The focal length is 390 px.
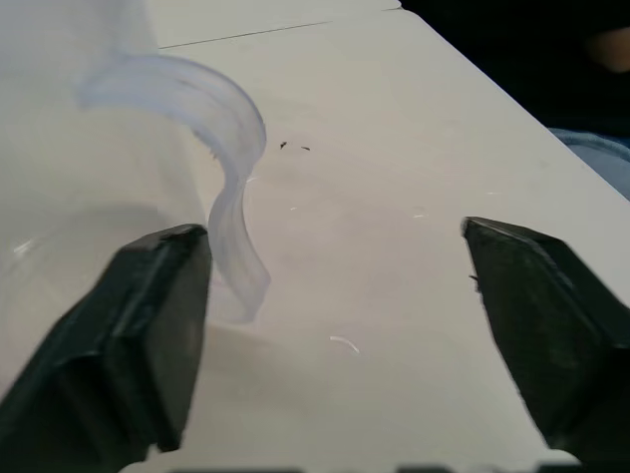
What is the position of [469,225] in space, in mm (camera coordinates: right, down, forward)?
(39, -3, 98)

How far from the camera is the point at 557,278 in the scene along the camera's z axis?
0.065 meters

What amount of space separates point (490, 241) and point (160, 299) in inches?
2.67

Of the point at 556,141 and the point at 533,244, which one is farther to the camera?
the point at 556,141

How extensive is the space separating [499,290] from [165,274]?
2.60 inches

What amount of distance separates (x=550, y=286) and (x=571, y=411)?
0.81 inches

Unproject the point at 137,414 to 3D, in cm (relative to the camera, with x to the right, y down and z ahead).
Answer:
(-2.9, 2.9, 6.3)

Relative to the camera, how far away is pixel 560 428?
0.066 meters

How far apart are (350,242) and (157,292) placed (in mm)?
109

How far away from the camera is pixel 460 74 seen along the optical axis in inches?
11.31

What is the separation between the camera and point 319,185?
19.1cm

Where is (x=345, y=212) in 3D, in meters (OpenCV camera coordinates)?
(0.014, -0.011, 0.180)

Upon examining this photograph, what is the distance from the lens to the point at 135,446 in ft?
0.215

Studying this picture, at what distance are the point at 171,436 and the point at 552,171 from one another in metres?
0.228

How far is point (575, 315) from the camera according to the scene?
61 millimetres

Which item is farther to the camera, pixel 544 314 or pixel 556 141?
pixel 556 141

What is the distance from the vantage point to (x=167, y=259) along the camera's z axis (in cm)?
7.0

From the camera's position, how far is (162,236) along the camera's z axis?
0.078 m

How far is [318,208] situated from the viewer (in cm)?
17.9
